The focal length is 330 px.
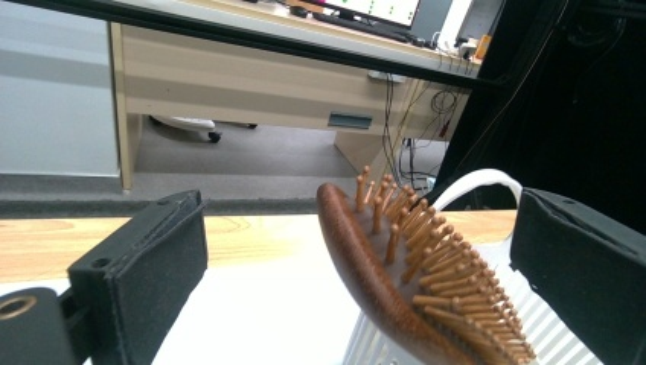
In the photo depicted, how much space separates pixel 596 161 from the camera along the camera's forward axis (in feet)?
3.854

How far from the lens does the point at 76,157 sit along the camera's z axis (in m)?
1.153

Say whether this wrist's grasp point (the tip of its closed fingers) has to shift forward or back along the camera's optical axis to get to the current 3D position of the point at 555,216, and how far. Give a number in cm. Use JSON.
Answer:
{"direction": "back", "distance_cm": 3.4}

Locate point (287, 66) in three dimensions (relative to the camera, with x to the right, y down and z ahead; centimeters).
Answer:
(-13.7, -43.7, 123.7)

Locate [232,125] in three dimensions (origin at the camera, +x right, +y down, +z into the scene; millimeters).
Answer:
(-559, -350, 2018)

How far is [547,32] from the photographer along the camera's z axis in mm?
1124

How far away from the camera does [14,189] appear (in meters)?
1.107

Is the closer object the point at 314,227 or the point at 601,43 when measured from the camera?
the point at 314,227

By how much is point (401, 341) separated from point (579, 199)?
146.0 cm

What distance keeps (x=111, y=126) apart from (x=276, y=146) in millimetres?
904

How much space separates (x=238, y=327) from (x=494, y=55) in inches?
51.63

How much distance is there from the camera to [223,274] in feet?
0.926

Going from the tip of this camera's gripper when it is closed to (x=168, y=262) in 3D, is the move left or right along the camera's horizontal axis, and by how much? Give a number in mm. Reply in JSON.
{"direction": "left", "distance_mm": 43}

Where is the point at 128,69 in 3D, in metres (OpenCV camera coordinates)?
(-0.643, -0.375, 1.081)

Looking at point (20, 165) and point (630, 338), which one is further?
point (20, 165)

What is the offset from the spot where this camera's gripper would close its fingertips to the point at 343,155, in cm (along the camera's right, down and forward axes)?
(11.1, -17.2, 191.9)

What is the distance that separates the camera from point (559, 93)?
49.15 inches

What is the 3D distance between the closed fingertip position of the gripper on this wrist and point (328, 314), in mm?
190

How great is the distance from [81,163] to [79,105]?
0.737 feet

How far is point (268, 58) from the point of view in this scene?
1196 mm

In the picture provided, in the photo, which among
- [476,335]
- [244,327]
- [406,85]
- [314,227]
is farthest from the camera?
[406,85]

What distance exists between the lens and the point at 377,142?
1676 mm

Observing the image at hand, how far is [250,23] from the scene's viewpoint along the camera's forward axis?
106.7 centimetres

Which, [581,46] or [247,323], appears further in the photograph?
[581,46]

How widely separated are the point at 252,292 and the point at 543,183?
143.3 cm

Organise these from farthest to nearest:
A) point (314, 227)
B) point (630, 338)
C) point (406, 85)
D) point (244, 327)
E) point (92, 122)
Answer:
point (406, 85), point (92, 122), point (314, 227), point (244, 327), point (630, 338)

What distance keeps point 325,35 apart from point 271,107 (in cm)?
34.0
